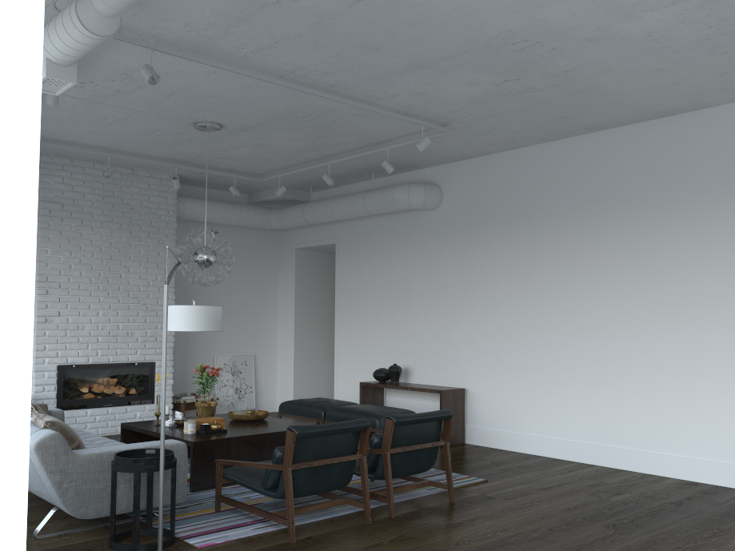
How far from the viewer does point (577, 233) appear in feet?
23.0

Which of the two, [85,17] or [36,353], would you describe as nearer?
[85,17]

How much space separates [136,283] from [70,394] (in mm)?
1492

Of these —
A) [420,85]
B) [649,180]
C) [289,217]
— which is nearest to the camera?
[420,85]

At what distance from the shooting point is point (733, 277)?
5.89 meters

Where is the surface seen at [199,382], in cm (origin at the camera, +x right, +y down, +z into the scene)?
(-155, 99, 656)

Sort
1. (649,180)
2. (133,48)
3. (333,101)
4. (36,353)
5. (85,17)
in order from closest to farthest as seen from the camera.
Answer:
(85,17) < (133,48) < (333,101) < (649,180) < (36,353)

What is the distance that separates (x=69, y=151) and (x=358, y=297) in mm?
3890

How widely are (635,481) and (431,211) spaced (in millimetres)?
3869

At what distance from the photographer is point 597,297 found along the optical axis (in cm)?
682

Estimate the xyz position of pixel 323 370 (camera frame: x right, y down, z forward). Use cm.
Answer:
(-67, 145, 1080)

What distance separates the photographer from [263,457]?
5.97 m

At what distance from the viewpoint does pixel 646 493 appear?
558 cm

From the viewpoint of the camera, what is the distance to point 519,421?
741 cm

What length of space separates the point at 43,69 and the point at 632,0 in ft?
11.0

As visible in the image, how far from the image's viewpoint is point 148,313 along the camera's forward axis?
28.8 feet

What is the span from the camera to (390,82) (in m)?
5.58

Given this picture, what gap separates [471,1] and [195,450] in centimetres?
382

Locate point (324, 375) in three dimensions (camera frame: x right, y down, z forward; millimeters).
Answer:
(-657, 1524, 10803)

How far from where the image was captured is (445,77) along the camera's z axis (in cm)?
546

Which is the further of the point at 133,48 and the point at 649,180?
the point at 649,180

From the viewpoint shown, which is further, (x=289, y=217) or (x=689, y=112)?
(x=289, y=217)

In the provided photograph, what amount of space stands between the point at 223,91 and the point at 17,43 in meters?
3.73
